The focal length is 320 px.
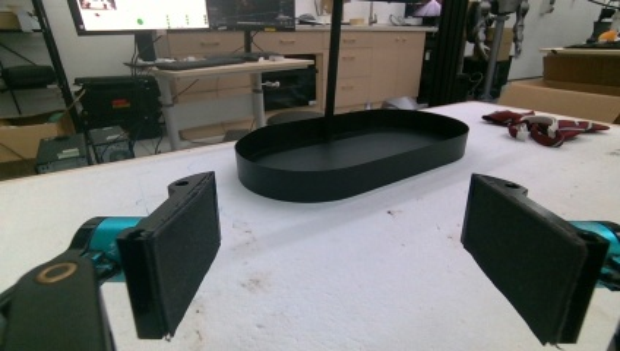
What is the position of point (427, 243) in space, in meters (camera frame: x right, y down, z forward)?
(0.083, 0.048, 0.221)

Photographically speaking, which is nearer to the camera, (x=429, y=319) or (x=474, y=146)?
(x=429, y=319)

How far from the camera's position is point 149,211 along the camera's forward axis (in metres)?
0.261

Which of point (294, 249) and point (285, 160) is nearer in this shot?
point (294, 249)

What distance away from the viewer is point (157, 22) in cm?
151.0

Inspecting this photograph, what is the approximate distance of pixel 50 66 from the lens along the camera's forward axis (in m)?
2.259

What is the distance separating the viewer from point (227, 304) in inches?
6.59

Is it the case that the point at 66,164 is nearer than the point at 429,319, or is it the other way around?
the point at 429,319

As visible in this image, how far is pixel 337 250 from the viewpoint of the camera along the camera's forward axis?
21.2cm

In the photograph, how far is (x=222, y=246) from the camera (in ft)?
0.708

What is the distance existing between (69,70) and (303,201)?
3012 millimetres

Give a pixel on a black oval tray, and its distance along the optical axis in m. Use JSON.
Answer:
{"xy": [351, 154], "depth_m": 0.397}

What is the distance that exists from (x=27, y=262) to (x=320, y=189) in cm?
20.8

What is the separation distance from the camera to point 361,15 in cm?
285.6

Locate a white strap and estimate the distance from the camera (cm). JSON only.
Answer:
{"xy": [552, 125], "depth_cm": 45.6}

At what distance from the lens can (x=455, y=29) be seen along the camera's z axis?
6.895 feet

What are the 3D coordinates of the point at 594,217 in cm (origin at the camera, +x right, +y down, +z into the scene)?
(23.7, 3.5, 26.1)

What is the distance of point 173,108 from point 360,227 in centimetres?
163.6

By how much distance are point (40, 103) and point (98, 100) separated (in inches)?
29.00
